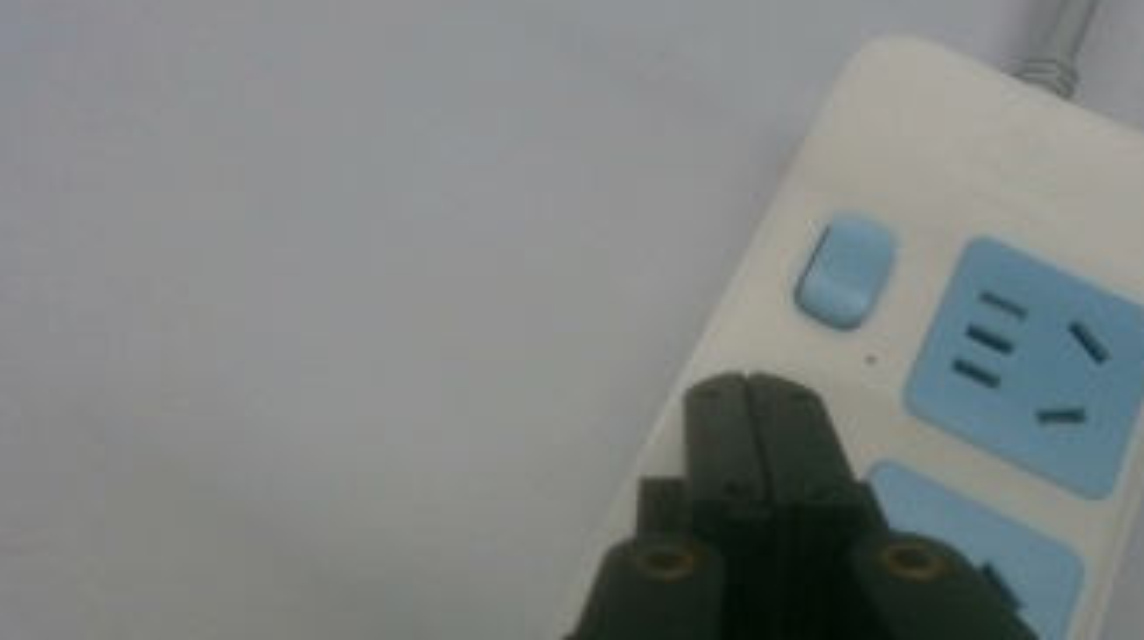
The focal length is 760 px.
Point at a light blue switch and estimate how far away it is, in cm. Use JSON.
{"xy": [844, 274], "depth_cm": 12.4}
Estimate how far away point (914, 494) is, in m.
0.12
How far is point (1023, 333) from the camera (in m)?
0.12
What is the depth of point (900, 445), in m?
0.12
